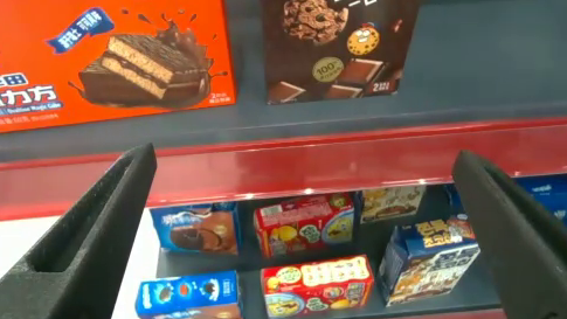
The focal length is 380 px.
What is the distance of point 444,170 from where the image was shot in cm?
25.3

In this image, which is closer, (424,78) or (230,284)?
(424,78)

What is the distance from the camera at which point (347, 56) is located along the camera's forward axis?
8.98 inches

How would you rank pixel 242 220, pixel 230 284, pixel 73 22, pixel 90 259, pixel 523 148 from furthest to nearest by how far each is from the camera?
pixel 242 220
pixel 230 284
pixel 523 148
pixel 73 22
pixel 90 259

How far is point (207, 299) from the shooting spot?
0.46 meters

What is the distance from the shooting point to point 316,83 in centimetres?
24.0

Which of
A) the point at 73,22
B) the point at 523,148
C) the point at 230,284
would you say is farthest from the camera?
the point at 230,284

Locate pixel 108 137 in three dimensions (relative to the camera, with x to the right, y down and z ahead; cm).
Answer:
(-11.0, -1.4, 23.9)

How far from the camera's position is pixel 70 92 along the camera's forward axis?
0.23 m

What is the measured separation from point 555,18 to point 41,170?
0.40 metres

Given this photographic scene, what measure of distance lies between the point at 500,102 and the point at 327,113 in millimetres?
109

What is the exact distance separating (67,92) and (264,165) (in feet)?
0.42

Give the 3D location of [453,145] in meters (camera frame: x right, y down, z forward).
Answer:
(0.107, -0.009, 0.244)

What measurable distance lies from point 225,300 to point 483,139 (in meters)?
0.35

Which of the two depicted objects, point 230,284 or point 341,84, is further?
point 230,284

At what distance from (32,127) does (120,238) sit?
19.0 cm

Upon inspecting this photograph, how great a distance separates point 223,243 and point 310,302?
0.16 m

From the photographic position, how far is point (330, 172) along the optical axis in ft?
0.81

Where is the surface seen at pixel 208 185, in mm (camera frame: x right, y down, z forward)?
(-48, 17, 244)

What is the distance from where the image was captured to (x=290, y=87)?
0.24m

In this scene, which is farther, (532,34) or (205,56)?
(532,34)

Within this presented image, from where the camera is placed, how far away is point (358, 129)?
0.792ft

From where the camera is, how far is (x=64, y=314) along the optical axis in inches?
2.80
